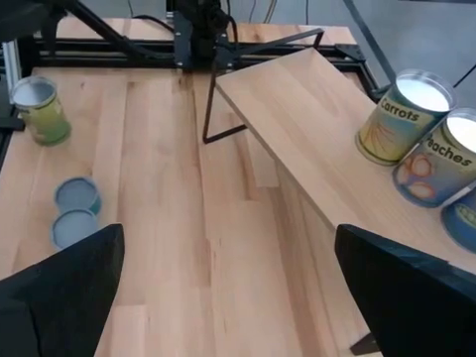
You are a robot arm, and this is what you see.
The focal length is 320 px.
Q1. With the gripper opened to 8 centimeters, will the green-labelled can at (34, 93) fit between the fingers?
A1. Yep

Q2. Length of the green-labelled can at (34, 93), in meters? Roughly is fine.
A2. 0.11

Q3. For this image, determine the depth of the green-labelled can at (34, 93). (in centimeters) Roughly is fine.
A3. 50

